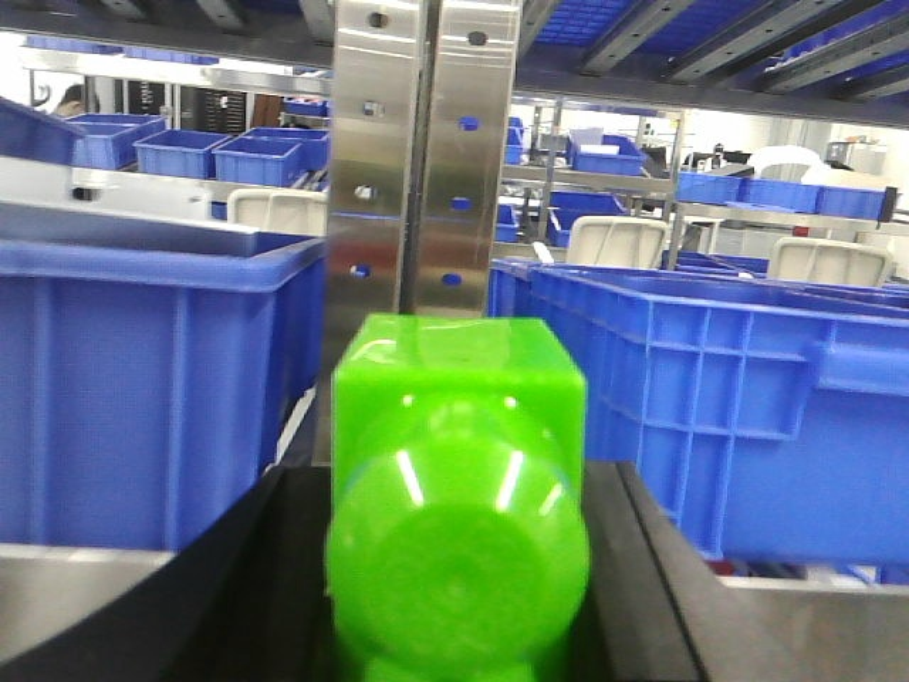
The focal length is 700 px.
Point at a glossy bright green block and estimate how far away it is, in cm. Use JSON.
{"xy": [458, 426], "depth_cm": 8.2}
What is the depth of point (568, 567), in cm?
7.8
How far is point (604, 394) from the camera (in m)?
0.468
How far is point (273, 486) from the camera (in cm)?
10.4
